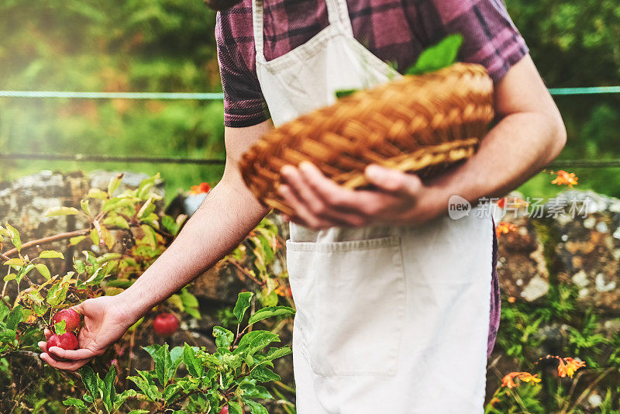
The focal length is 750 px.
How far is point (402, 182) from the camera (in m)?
0.852
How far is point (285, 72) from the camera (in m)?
1.131
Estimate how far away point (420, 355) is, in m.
1.085
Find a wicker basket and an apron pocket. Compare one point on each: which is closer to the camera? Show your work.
Wicker basket: at (380, 132), depth ~ 85.0 cm
Apron pocket: at (349, 305), depth ~ 113.9 cm
Comparison: 85.0 < 113.9
Closer: wicker basket
